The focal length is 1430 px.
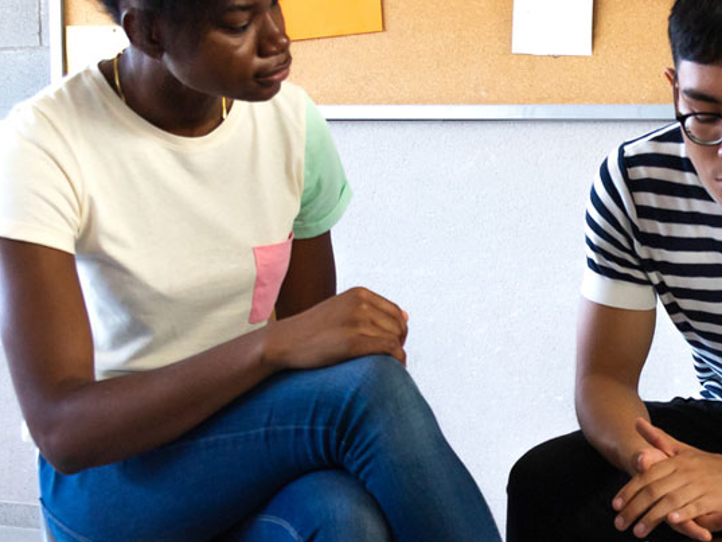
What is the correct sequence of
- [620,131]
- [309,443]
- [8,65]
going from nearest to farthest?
[309,443], [620,131], [8,65]

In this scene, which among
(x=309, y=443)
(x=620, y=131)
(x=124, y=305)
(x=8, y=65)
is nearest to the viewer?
(x=309, y=443)

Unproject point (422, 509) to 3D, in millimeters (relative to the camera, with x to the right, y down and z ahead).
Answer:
(58, 218, 1326)

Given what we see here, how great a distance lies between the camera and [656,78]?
2.51 meters

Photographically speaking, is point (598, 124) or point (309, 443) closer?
point (309, 443)

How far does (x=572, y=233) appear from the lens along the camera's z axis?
271 centimetres

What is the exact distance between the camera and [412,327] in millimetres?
2889

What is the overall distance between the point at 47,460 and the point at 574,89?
4.44 feet

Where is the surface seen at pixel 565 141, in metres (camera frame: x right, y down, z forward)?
(0.38, -0.24, 2.66)

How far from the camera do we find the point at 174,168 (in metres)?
1.65

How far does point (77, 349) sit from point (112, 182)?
19 cm

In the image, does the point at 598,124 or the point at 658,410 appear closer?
the point at 658,410

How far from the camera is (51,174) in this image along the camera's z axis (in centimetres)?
154

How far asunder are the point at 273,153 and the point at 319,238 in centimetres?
13

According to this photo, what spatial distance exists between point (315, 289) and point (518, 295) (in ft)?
3.46

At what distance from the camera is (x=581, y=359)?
1.75 m

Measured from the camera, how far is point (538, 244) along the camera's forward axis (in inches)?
108

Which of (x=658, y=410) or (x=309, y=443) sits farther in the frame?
(x=658, y=410)

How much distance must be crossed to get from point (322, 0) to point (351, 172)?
34 centimetres

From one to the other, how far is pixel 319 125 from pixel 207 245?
0.25 metres

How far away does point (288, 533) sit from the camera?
4.59 ft

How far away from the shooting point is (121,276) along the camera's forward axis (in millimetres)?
1620

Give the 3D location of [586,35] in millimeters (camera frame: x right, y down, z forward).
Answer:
(406, -426, 2564)
